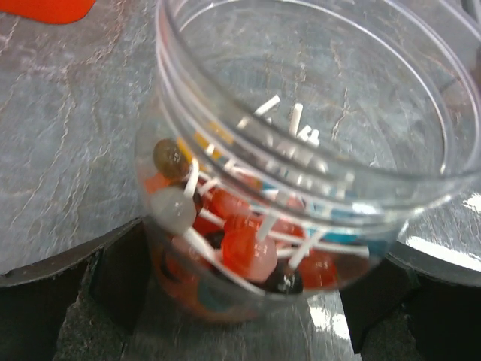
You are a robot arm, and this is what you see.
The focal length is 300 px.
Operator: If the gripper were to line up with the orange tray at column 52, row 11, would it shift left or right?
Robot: Left
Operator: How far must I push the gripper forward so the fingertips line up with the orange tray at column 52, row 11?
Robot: 13.8 cm
